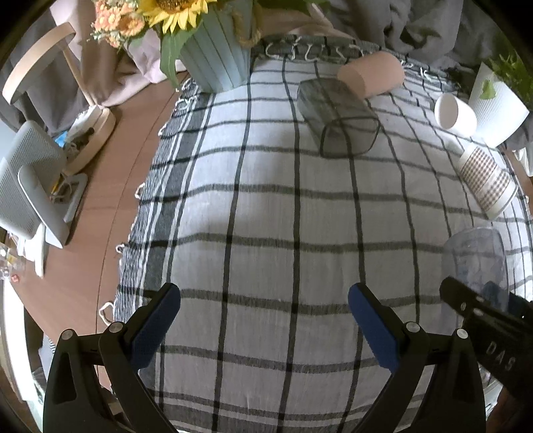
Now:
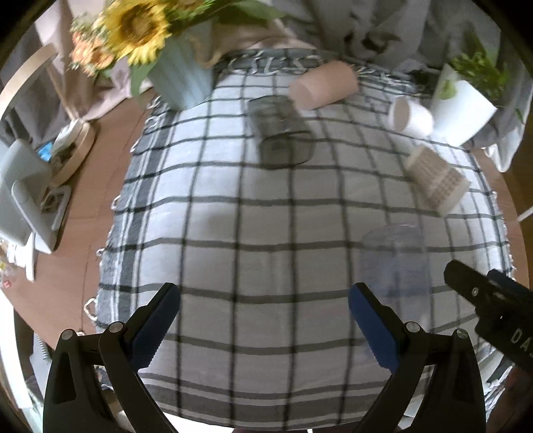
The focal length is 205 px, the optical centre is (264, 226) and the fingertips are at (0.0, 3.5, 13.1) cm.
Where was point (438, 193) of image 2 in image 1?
[489, 194]
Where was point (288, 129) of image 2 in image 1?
[355, 114]
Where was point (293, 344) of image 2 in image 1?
[359, 359]
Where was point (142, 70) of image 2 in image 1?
[180, 38]
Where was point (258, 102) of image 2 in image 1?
[312, 84]
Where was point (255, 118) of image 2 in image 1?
[310, 101]
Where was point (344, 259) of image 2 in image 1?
[412, 262]
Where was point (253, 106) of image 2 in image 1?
[306, 88]
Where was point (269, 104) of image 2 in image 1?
[326, 87]
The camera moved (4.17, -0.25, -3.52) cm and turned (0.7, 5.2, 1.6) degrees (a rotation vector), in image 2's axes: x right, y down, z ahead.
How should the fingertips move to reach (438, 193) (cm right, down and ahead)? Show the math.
In image 1: (489, 194)
Lens distortion: too large to triangulate
Depth ≈ 18.9 cm
Right of the camera ≈ 22.3 cm
Down from the camera ≈ -4.2 cm
Offset = (right, down, depth) − fingertips = (22.3, -4.2, 18.9) − (0.0, 3.5, 13.1) = (22.3, -7.7, 5.8) cm
Would closing now pinch that exact spot? no
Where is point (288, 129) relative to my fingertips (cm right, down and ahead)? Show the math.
In image 1: (355, 114)
Lens distortion: too large to triangulate
Depth ≈ 20.1 cm
Right of the camera ≈ 2.6 cm
Down from the camera ≈ -10.3 cm
Offset = (right, down, depth) − fingertips = (2.6, -10.3, 20.1) − (0.0, 3.5, 13.1) = (2.6, -13.8, 7.0) cm
Would closing now pinch that exact spot? no
